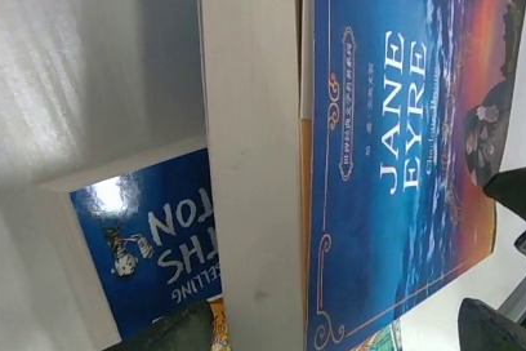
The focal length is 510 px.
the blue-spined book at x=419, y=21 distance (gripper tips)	101 millimetres
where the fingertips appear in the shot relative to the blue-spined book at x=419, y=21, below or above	below
